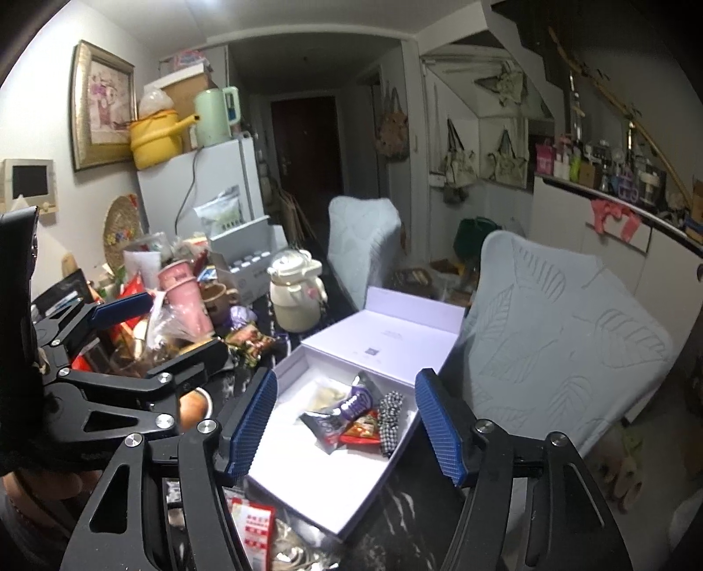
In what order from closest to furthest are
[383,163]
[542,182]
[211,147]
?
[211,147], [542,182], [383,163]

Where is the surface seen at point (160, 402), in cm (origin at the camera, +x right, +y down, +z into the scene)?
(-8.0, 4.4, 9.0)

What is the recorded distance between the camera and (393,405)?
1.123 feet

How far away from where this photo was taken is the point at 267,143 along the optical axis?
316.5 cm

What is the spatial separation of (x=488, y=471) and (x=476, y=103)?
7.915ft

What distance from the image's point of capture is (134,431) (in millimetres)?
69

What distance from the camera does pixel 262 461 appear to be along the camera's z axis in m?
0.312

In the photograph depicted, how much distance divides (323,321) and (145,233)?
92.8cm

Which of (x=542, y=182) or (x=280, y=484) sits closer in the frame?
(x=280, y=484)

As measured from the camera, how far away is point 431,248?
2085 mm

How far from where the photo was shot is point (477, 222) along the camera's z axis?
1.842 meters

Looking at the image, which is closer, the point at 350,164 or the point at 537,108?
the point at 537,108

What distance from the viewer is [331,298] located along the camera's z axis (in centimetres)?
68.5

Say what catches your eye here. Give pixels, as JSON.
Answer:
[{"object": "red packet", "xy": [255, 531]}]

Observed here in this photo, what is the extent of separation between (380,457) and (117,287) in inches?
30.06

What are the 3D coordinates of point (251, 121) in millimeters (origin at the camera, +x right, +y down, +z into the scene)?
(-1276, -2386, 2889)

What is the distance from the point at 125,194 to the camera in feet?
2.543

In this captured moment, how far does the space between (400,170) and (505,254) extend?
187.3cm
